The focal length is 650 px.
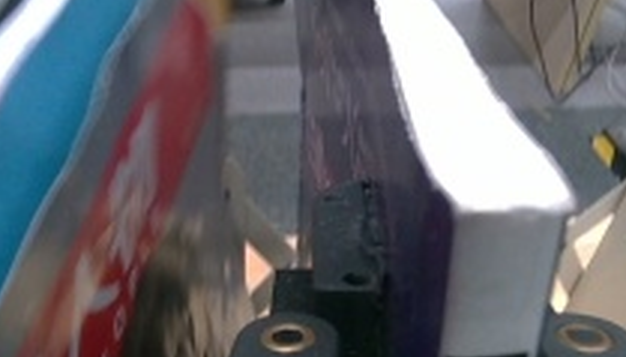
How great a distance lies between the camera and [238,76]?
1.696 m

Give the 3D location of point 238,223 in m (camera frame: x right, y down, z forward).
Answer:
(-0.028, 0.017, 0.248)

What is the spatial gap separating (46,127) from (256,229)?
18.9 cm

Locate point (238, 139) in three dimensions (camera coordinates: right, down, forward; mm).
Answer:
(-171, -88, 1502)

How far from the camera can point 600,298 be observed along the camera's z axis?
1.078 ft

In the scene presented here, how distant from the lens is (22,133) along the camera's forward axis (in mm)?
91

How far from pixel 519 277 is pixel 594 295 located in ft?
1.025

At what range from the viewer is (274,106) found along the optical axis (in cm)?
161.0

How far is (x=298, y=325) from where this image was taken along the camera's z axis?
0.075 meters

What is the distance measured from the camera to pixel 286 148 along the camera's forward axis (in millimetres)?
1492

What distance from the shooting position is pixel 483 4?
7.060ft

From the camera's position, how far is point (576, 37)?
1692mm

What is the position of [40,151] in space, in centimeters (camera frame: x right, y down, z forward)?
(-3.5, -0.3, 8.5)

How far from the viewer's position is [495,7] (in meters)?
2.095
